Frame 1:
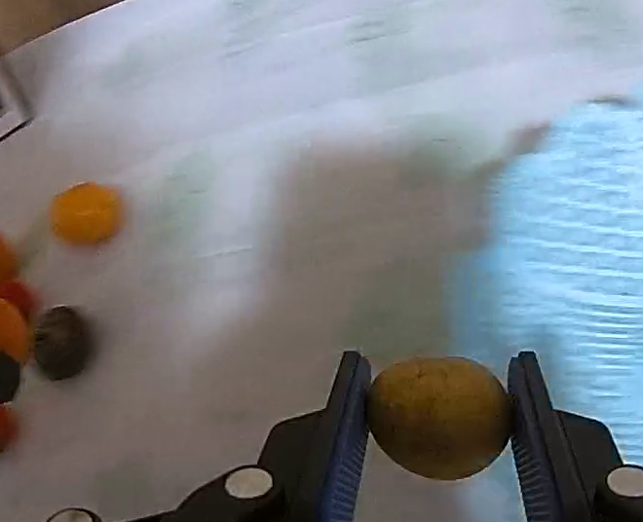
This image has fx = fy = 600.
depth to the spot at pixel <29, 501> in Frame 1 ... 25.8 cm
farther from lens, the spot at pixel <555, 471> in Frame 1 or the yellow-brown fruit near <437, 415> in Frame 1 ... the yellow-brown fruit near <437, 415> in Frame 1
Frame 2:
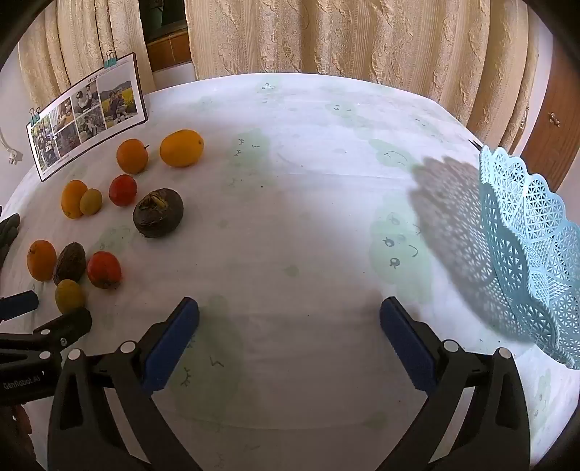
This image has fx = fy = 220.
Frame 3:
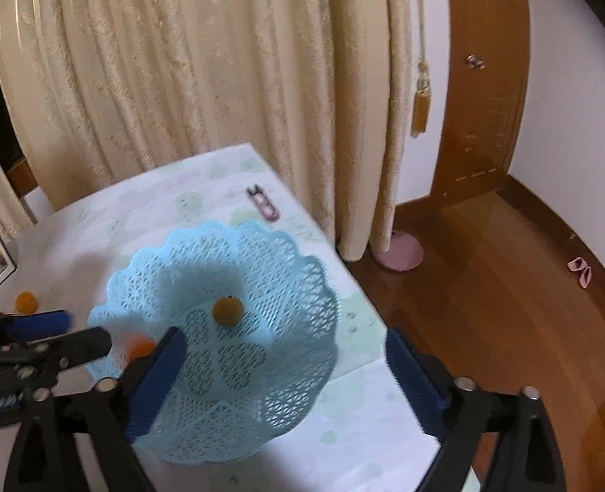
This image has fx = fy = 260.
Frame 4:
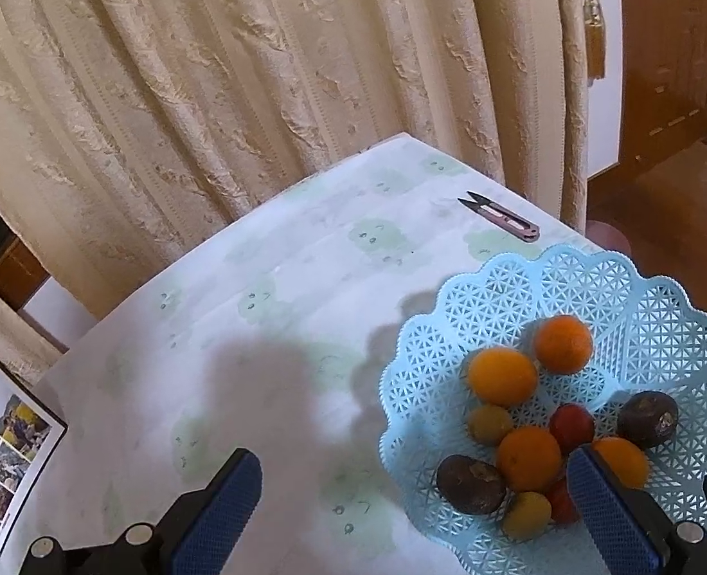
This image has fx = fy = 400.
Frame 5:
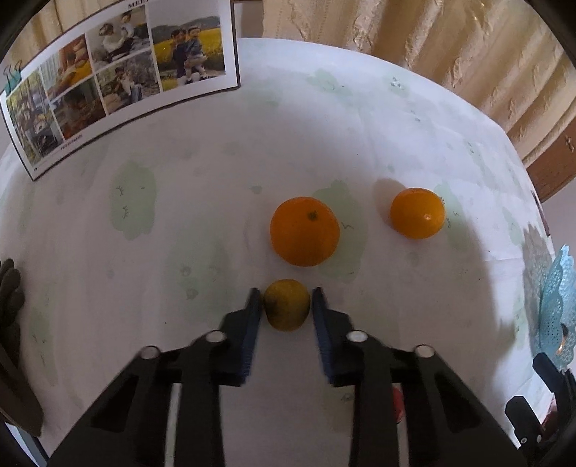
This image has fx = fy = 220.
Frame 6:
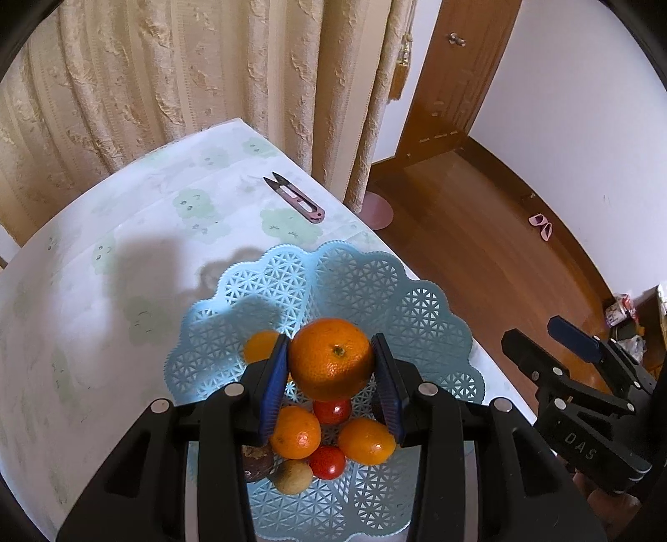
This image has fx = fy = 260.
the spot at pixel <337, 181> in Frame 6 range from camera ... 93.2 cm
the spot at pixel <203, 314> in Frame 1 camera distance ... 28.4 cm
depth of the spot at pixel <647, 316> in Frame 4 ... 20.5 cm
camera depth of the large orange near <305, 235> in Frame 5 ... 11.4 cm
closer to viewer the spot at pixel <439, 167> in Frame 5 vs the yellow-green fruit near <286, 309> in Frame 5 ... the yellow-green fruit near <286, 309> in Frame 5
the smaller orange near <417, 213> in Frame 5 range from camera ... 13.0 cm
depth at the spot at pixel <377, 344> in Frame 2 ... 9.9 cm
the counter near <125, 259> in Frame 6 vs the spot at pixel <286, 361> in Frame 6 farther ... the counter near <125, 259> in Frame 6
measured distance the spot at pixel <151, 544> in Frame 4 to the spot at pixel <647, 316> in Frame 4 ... 27.8 cm
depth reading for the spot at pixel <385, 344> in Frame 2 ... 9.9 cm
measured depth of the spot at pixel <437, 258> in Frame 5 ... 15.0 cm
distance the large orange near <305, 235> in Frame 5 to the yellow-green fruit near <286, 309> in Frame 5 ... 3.9 cm
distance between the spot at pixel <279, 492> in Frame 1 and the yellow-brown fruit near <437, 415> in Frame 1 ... 4.2 cm
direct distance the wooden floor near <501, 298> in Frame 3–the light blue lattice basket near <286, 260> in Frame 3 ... 129.8 cm
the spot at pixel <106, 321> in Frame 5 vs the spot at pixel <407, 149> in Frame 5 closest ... the spot at pixel <106, 321> in Frame 5
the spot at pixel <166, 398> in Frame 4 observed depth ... 35.5 cm
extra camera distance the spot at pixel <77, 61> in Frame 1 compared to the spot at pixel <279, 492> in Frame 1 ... 43.2 cm
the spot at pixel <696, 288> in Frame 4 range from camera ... 92.6 cm
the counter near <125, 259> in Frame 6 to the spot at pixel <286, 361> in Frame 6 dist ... 24.8 cm
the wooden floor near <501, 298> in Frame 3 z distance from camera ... 101.4 cm
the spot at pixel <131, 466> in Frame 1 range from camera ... 24.9 cm
